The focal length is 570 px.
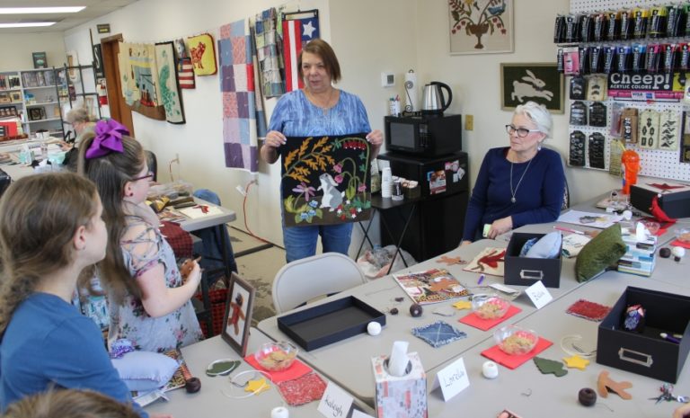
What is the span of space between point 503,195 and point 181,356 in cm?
196

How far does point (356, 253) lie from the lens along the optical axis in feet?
14.4

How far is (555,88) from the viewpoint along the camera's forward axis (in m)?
3.62

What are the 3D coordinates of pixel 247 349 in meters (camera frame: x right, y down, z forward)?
(-0.31, 0.44, 1.79)

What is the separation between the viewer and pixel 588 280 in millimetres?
2176

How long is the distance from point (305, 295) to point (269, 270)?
8.06 ft

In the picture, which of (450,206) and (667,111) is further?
(450,206)

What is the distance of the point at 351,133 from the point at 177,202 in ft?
4.86

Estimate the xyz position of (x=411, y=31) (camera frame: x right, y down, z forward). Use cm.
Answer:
(51, -137, 439)

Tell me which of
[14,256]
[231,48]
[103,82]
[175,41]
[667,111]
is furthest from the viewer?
[103,82]

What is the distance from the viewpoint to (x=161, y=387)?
157 cm

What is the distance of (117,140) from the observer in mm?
1818

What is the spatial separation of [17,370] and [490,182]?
2.49 m

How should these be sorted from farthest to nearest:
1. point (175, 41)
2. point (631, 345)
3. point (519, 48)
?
1. point (175, 41)
2. point (519, 48)
3. point (631, 345)

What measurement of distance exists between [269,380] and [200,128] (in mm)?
5093

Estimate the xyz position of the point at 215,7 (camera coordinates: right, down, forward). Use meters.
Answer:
(-1.24, -1.92, 5.43)

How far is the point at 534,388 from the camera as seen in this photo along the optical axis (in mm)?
1500

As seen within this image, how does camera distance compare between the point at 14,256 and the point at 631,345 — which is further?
the point at 631,345

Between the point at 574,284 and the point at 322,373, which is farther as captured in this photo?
the point at 574,284

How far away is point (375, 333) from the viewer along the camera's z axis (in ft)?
5.99

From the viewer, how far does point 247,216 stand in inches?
225

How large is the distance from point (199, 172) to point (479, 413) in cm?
568

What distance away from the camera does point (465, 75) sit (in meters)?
4.16
